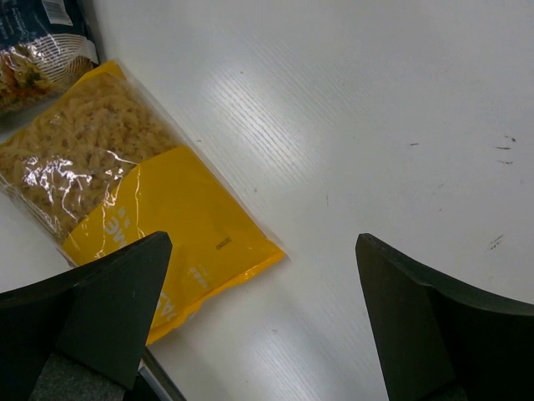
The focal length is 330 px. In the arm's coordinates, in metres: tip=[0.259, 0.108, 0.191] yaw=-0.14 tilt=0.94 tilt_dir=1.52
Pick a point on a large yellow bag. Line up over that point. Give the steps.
Large yellow bag: at (98, 167)
Where the gripper would land: (291, 228)
Offset right in the image ≈ -0.175 m
Offset up in the image ≈ 0.056 m
Image right, in the arm's axes = (cos(yaw), sin(yaw)) = (cos(-0.14), sin(-0.14)) = (0.990, -0.140)
Image up, in the arm's axes = (-sin(yaw), cos(yaw)) = (0.140, 0.990)
Move = offset right · image right + offset up · image up = -0.175 · (0.990, -0.140) + 0.056 · (0.140, 0.990) = (-0.165, 0.080) m
Target = tip + move = (0.259, 0.108) + (-0.165, 0.080) = (0.094, 0.188) m
Length of the move = √((-0.165)² + 0.080²) = 0.183 m
Already lined up (within 0.02 m)? 0.183 ≥ 0.02, so no
